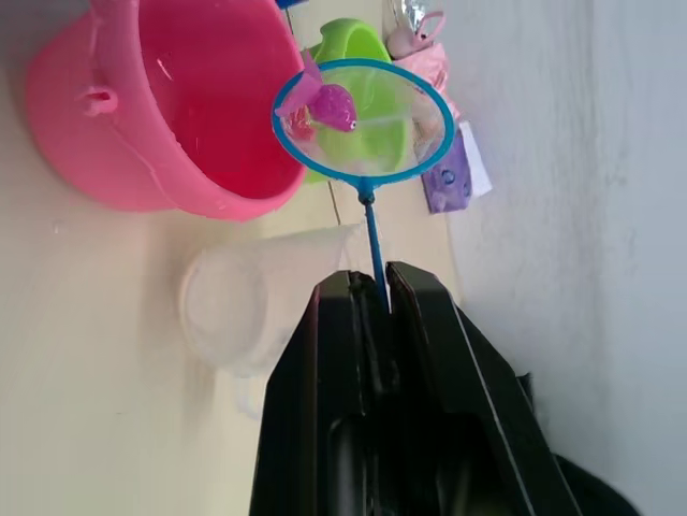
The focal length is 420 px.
- At which pixel can you see a pink fish, and how far away, in cm?
- (x=332, y=105), 18.3 centimetres
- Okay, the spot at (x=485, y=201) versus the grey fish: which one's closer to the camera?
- I can't tell, because I don't see any grey fish.
- please estimate depth for the spot at (x=442, y=343)
- The spot at (x=442, y=343) sits about 6.4 centimetres away.
- What distance separates the spot at (x=25, y=127) from the camera?
- 19.0 centimetres from the camera.
